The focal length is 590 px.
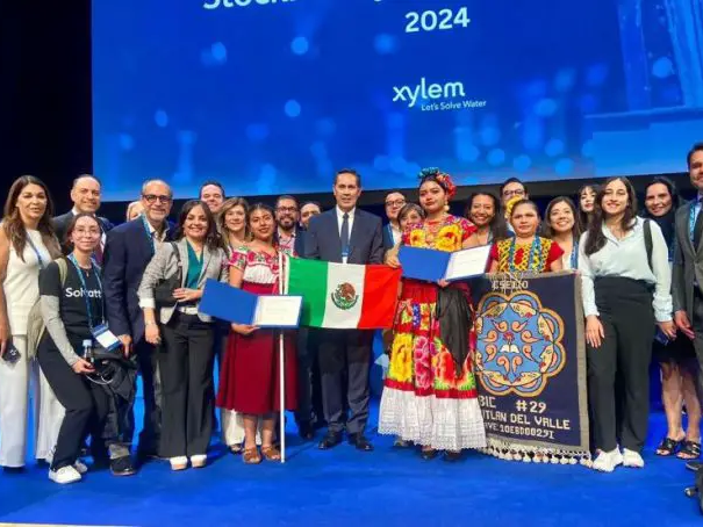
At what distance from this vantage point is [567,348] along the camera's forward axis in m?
3.39

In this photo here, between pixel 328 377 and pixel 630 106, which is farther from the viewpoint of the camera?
pixel 630 106

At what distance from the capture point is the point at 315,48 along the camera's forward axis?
596cm

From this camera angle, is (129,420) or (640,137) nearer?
(129,420)

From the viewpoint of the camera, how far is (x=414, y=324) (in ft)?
11.6

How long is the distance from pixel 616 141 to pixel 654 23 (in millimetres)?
1068

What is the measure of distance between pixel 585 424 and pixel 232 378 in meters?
2.09

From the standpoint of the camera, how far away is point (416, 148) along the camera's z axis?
18.9 ft

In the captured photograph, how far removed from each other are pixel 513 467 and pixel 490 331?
0.79 meters

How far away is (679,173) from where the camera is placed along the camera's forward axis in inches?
203

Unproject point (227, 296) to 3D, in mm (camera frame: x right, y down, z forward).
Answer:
(-700, 187, 3328)

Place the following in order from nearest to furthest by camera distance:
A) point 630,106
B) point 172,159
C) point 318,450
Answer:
point 318,450 → point 630,106 → point 172,159

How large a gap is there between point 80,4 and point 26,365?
5.23 metres

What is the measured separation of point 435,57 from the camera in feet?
18.5

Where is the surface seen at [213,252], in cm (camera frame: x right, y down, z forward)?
(-84, -7, 360)

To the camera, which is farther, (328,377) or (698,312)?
(328,377)

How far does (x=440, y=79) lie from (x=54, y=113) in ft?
15.7

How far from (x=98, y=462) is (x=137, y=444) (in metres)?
0.52

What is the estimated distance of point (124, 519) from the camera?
2.71m

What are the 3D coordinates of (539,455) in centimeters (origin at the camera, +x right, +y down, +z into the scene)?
(112, 114, 345)

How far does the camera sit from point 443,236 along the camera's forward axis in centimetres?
351

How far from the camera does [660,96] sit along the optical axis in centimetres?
517

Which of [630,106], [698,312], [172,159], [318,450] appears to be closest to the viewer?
[698,312]
